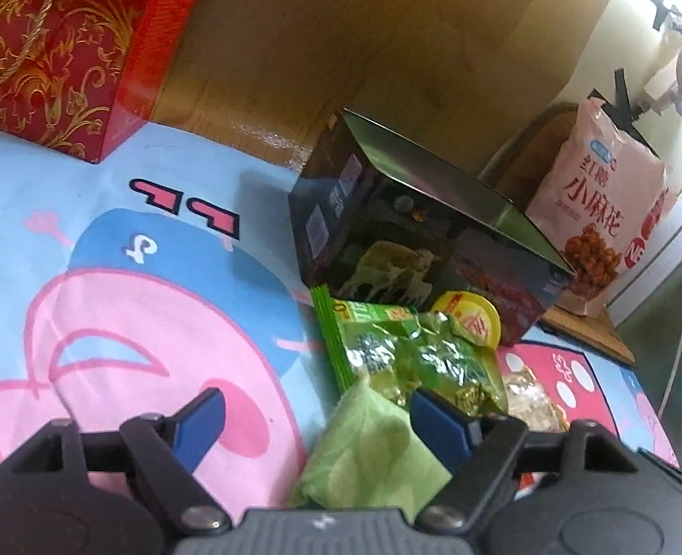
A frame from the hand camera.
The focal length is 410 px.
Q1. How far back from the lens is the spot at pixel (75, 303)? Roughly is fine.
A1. ~0.15 m

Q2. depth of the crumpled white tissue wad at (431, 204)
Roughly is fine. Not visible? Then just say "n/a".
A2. n/a

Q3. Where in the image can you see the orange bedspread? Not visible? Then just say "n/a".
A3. n/a

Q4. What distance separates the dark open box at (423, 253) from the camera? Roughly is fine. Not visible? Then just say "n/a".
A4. ~0.24 m

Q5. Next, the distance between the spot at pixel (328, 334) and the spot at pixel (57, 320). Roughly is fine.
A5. ~0.13 m

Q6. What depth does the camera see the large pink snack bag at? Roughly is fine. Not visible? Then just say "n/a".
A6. ~0.40 m

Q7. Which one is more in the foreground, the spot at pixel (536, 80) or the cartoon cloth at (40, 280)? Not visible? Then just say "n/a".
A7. the cartoon cloth at (40, 280)

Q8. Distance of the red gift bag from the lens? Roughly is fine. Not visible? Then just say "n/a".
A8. ~0.17 m

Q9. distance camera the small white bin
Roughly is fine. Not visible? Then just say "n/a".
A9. n/a

